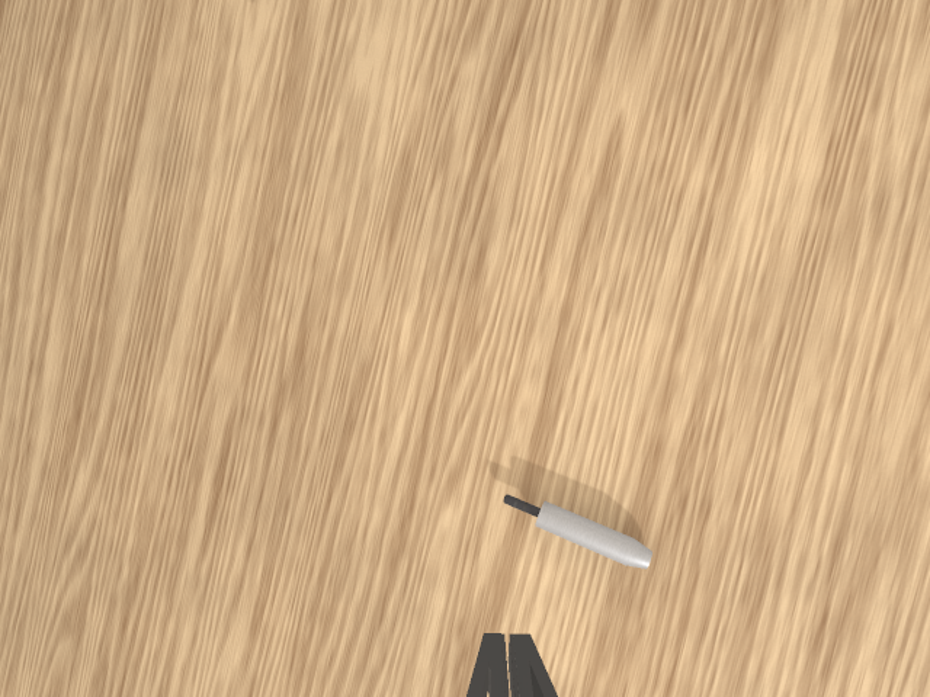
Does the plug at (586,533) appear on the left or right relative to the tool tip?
That's right.
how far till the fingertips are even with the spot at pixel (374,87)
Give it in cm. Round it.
Roughly 17 cm.
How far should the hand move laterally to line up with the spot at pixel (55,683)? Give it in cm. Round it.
My estimate is 21 cm left.
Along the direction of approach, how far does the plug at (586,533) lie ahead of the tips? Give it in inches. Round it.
About 3 in, forward only.
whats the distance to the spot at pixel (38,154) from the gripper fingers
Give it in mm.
approx 319 mm
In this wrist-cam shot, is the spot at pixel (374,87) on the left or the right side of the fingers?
Left, I think.
